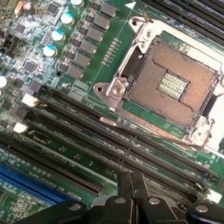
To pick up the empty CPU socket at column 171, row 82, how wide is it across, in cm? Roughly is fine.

6

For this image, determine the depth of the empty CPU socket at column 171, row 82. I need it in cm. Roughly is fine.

21

